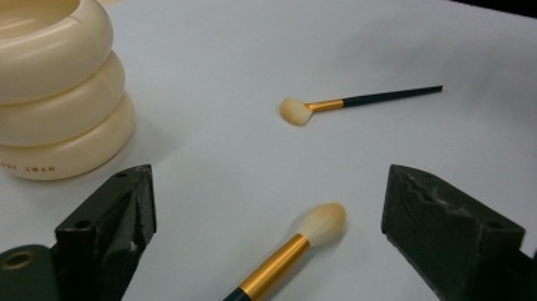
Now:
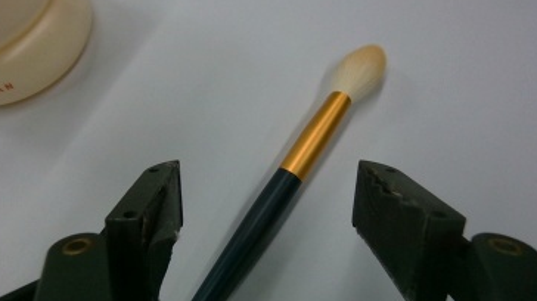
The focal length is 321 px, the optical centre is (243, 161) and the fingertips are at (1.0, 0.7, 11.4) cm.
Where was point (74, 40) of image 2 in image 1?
[112, 146]
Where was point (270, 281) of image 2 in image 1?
out of view
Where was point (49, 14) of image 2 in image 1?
[101, 126]
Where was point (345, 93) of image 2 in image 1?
[306, 237]
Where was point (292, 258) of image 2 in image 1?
out of view
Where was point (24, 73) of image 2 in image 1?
[66, 161]
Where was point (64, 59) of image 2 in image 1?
[99, 158]
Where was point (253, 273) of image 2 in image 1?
out of view
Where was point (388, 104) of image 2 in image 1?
[344, 253]
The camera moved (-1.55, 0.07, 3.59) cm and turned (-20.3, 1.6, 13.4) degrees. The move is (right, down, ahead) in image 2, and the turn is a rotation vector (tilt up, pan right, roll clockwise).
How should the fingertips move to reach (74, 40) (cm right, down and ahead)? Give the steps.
Same point in image 1: (112, 146)
Lens distortion: small
With the camera's turn undone = (112, 146) rotated by (20.3, -1.6, -13.4) degrees = (78, 61)
Shift in y = 61 − 40 = 21 px
Pixels from centre = 61 − 161 = -100 px
Depth = (focal length × move down − pixels from centre × move ahead) ÷ shift = (321 × 0.07 − (-100) × 3.59) ÷ 21 = (22.47 − (-359)) ÷ 21 = 381.47 ÷ 21 = 18.2 cm
Right of the camera = (x − centre x) × depth ÷ focal length = (74 − 243) × 18.2 ÷ 321 = -9.6 cm
Down from the camera = (y − centre y) × depth ÷ focal length = (40 − 161) × 18.2 ÷ 321 = -6.9 cm
From the fingertips = (right, down, depth) − fingertips = (-9.6, -6.9, 18.2) − (1.0, 0.7, 11.4) = (-10.6, -7.6, 6.8) cm
Between the fingers? no
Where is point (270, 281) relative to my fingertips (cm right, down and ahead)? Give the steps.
Same point in image 1: out of view, so can't triangulate
Estimated depth ≈ 13.1 cm
Right of the camera = (x − centre x) × depth ÷ focal length = (270 − 243) × 13.1 ÷ 321 = 1.1 cm
Down from the camera = (y − centre y) × depth ÷ focal length = (281 − 161) × 13.1 ÷ 321 = 4.9 cm
From the fingertips = (right, down, depth) − fingertips = (1.1, 4.9, 13.1) − (1.0, 0.7, 11.4) = (0.1, 4.2, 1.7) cm
Between the fingers? no
